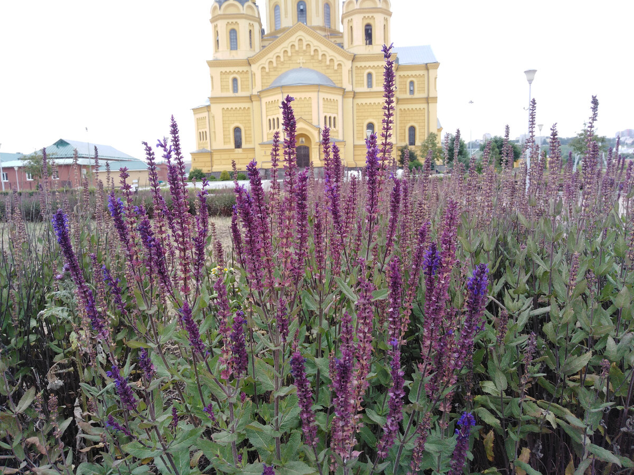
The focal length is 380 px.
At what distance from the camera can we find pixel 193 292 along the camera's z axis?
7.68 ft

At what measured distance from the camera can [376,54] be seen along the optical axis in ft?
111

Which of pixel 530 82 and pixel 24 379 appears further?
pixel 530 82

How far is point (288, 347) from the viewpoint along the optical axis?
1.92 m

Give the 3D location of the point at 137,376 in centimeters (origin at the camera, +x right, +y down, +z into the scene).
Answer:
(-138, 107, 291)

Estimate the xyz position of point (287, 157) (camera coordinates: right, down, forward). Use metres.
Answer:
(-0.13, -0.35, 1.63)

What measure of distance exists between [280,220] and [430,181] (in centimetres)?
408

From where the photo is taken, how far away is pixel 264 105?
1340 inches

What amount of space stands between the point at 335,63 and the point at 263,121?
27.6ft

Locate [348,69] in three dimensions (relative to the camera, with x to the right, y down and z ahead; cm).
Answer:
(286, -1527, 3441)

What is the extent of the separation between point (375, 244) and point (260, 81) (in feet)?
118

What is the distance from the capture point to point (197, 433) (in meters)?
1.50

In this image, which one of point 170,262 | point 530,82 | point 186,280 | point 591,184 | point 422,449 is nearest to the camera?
point 422,449

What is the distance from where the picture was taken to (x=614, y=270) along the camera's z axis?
2762 mm

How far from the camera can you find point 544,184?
3967 mm

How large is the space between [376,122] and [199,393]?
34.8 m

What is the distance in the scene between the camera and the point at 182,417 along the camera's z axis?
215 centimetres

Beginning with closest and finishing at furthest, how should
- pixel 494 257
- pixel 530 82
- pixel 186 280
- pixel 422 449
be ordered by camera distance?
pixel 422 449 → pixel 186 280 → pixel 494 257 → pixel 530 82

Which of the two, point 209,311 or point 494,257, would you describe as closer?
point 209,311

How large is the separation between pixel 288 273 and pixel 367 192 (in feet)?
2.22

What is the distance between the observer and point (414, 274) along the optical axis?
186cm

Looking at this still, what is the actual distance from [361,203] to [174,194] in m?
3.26

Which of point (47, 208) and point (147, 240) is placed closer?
point (147, 240)
